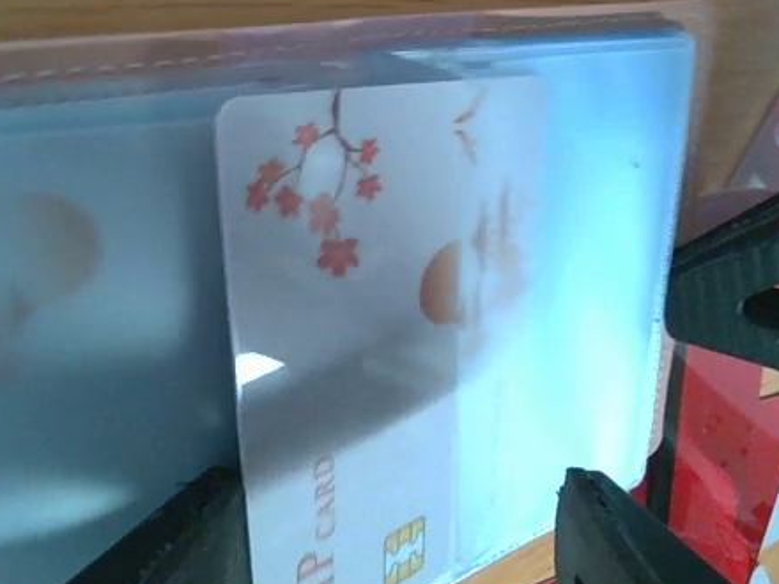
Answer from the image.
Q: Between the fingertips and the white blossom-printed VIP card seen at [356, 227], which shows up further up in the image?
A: The white blossom-printed VIP card seen at [356, 227] is further up in the image.
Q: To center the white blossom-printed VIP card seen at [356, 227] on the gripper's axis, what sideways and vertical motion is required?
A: It's 0.3 in left and 1.4 in up.
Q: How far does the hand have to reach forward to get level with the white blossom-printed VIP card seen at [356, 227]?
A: I'd say 0.5 in.
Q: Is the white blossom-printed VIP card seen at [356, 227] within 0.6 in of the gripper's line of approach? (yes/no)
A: No
